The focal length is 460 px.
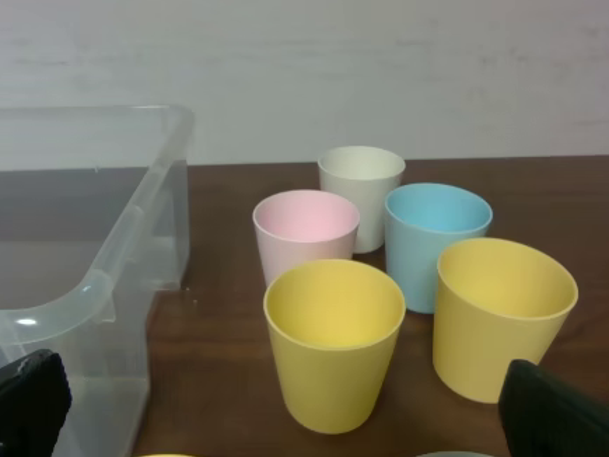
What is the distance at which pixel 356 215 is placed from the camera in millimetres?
325

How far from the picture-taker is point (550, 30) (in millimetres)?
549

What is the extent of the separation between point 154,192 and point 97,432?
0.415 ft

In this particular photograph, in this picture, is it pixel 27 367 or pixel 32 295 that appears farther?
pixel 32 295

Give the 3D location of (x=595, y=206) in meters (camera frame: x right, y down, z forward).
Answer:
(0.321, -0.024, 0.519)

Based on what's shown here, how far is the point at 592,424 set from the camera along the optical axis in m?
0.07

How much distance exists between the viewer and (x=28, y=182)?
0.39 metres

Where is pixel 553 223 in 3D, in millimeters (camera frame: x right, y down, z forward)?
(257, -5, 485)

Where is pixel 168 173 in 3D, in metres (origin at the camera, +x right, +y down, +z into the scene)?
(-0.087, -0.035, 0.285)

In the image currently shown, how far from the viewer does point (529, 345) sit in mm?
252

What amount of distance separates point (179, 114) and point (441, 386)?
11.18 inches

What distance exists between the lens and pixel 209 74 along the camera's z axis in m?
0.53

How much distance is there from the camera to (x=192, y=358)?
31.8 cm

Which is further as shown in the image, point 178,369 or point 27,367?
point 178,369

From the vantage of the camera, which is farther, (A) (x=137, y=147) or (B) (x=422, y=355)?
(A) (x=137, y=147)

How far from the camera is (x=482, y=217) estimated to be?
0.34 metres

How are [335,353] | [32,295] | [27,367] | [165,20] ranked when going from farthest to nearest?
[165,20]
[32,295]
[335,353]
[27,367]

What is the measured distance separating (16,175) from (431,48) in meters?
0.47

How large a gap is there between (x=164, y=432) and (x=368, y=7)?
47.2cm

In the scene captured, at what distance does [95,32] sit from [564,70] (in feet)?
1.84

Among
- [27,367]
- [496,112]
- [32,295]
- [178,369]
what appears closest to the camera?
[27,367]

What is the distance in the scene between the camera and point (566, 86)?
1.924 ft

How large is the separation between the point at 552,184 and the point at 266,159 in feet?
1.16
